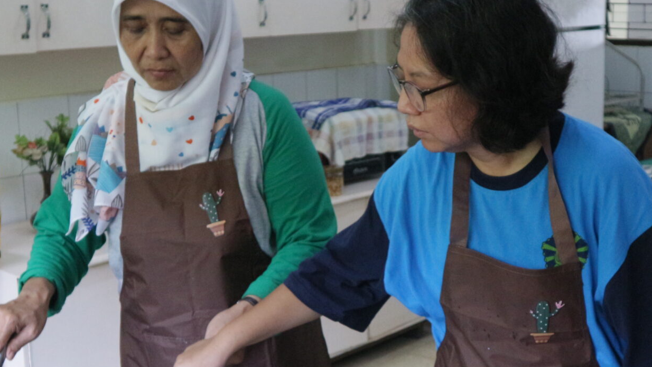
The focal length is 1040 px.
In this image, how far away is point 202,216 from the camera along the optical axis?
72.7 inches

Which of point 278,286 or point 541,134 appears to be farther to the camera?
point 278,286

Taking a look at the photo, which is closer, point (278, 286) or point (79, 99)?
point (278, 286)

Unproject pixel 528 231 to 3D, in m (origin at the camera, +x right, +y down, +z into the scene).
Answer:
(0.28, 0.07, 1.42)

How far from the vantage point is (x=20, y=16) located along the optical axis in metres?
3.15

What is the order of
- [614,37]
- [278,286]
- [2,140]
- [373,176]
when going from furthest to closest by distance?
[614,37] > [373,176] > [2,140] > [278,286]

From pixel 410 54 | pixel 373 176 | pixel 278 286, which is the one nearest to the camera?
pixel 410 54

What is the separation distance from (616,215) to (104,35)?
2.39m

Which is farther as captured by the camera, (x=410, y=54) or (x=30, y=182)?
(x=30, y=182)

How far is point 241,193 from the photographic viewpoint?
1.86 meters

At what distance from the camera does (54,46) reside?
10.8 feet

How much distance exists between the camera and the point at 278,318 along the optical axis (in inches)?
63.5

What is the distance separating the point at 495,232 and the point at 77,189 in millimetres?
830

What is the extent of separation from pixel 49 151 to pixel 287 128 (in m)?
1.79

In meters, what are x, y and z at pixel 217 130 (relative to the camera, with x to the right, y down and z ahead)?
(-0.19, -0.09, 1.86)

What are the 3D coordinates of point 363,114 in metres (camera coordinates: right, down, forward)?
(0.15, -0.27, 4.18)

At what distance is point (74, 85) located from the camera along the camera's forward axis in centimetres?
377

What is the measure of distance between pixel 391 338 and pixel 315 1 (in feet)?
4.95

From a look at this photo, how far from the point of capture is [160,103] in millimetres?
1874

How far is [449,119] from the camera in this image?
1.36 metres

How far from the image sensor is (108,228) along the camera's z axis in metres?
1.93

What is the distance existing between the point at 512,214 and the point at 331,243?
0.33 meters

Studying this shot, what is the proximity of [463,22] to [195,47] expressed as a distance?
65 cm
